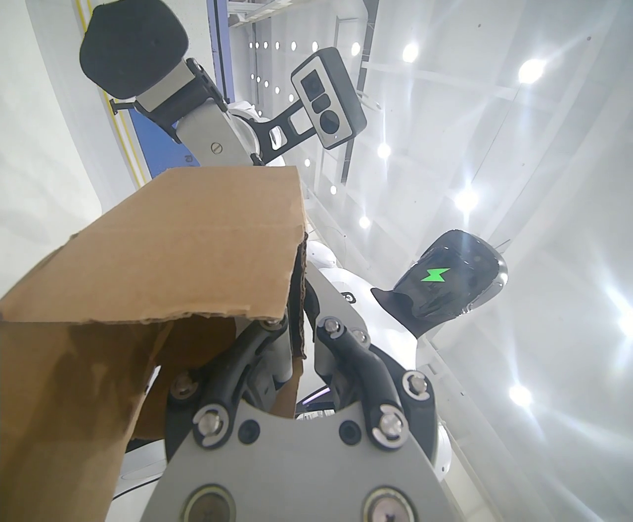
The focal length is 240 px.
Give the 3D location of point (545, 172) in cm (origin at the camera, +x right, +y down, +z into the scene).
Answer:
(327.9, -125.2, 295.1)

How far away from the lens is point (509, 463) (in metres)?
3.300

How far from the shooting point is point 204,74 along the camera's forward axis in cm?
15.1

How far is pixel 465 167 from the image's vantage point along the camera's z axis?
376.6 cm

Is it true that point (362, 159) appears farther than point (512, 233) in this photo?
Yes

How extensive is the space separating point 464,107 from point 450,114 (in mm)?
215

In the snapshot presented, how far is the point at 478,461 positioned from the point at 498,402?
128.6 centimetres

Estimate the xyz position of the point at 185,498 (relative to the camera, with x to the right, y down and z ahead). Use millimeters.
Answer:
(-24, 48, 45)

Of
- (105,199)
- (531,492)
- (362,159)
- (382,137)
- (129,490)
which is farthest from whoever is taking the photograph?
(362,159)

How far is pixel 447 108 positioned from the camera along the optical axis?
11.868 feet

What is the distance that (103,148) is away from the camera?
196.1cm

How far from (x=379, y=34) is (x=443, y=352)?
613.3 centimetres

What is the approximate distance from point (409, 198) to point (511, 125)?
182.4 centimetres

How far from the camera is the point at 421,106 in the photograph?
3.922m

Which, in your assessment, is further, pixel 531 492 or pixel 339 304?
pixel 531 492

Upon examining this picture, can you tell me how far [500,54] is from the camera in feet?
9.380

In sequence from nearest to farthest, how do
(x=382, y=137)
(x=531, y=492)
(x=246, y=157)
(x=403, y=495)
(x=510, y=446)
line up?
(x=403, y=495)
(x=246, y=157)
(x=531, y=492)
(x=510, y=446)
(x=382, y=137)

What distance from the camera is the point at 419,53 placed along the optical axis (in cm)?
364.4

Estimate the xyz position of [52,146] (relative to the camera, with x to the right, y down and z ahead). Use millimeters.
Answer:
(-502, -239, 430)

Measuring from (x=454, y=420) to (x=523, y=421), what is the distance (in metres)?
1.409

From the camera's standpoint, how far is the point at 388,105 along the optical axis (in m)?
4.368

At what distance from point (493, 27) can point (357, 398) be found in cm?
495.7

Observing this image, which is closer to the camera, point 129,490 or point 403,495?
point 403,495
